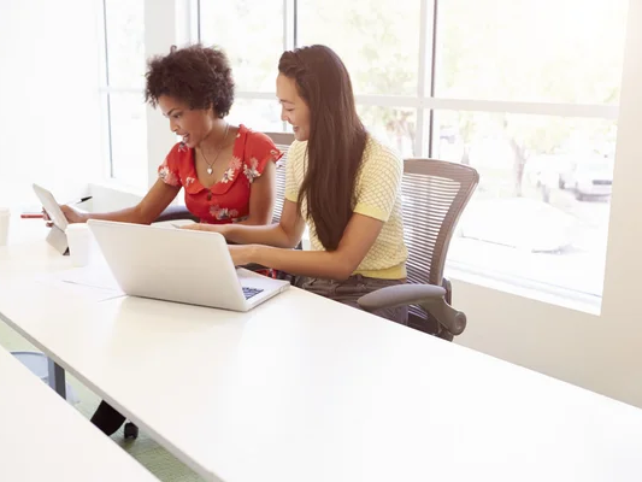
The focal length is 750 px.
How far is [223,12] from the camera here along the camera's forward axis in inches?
175

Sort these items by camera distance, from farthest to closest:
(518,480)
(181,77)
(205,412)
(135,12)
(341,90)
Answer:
(135,12) → (181,77) → (341,90) → (205,412) → (518,480)

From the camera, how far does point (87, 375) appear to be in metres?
1.23

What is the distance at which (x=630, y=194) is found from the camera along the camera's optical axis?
233 centimetres

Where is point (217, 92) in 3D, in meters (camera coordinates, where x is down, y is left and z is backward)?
(-0.47, 0.33, -2.36)

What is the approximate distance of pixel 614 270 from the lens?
2.40 m

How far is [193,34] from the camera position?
462 cm

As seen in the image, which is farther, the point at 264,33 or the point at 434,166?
the point at 264,33

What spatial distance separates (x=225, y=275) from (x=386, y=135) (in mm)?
1983

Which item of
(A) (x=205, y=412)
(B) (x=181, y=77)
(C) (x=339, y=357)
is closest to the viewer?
(A) (x=205, y=412)

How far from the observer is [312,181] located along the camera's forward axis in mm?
1924

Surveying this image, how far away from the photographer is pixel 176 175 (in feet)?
8.40

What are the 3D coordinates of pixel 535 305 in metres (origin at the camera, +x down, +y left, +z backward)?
(0.23, -0.77, -2.66)

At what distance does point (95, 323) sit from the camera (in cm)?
150

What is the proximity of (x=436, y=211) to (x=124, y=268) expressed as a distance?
821 mm

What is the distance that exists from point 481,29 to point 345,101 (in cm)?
124

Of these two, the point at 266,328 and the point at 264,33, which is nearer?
the point at 266,328

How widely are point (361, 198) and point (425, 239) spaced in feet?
0.79

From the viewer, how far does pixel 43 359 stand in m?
2.94

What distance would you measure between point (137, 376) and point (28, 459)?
11.7 inches

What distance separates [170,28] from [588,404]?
4.04 metres

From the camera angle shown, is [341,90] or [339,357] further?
[341,90]

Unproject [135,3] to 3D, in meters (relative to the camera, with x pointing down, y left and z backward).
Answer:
(-1.64, 1.28, -5.15)
